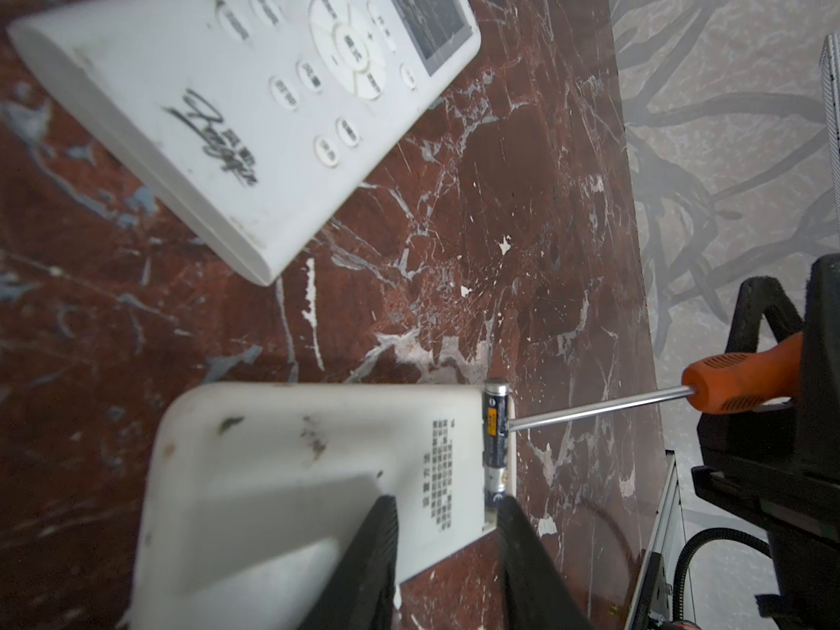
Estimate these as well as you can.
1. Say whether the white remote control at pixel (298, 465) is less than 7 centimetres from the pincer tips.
yes
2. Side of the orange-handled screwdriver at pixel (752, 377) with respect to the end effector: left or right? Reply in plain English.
With the gripper as reference, the orange-handled screwdriver at pixel (752, 377) sits to the right.
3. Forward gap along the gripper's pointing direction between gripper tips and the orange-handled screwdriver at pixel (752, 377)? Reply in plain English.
Measured along the approach axis, the fingertips are short of the orange-handled screwdriver at pixel (752, 377) by 2.2 inches.
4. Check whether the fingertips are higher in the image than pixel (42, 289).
No.
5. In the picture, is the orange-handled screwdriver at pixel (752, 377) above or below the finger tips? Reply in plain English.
In the picture, the orange-handled screwdriver at pixel (752, 377) is above the finger tips.
